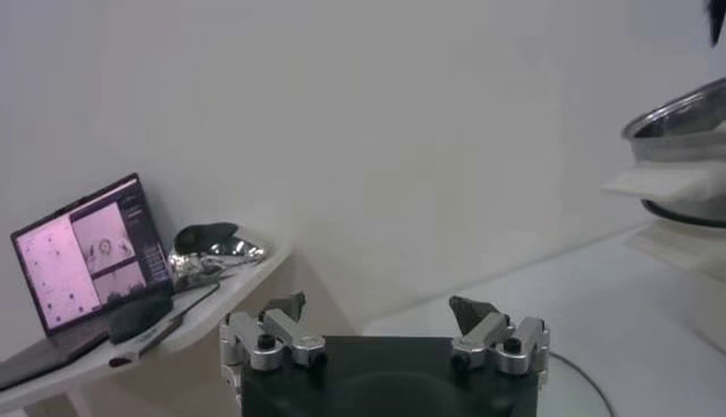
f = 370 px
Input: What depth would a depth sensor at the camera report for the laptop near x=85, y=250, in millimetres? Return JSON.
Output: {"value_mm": 836}
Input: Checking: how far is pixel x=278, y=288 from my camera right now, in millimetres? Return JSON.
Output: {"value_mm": 793}
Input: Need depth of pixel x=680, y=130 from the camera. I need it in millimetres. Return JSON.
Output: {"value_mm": 391}
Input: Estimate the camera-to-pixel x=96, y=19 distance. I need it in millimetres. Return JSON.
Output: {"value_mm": 747}
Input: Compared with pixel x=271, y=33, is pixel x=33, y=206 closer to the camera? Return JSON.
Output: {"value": false}
